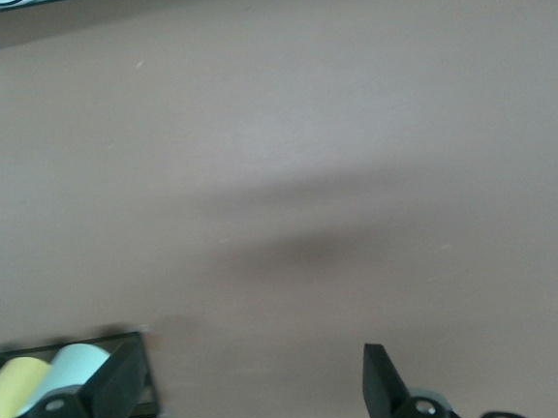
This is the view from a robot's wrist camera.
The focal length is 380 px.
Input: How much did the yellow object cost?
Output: Can't tell from the photo.
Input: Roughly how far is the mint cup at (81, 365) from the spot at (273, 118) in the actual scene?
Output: 0.38 m.
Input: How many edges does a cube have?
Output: A cube has 12 edges.
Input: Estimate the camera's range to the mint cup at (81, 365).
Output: 0.45 m.
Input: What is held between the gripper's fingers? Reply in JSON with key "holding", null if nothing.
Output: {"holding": null}
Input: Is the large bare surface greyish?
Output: Yes, the surface is a greyish colour.
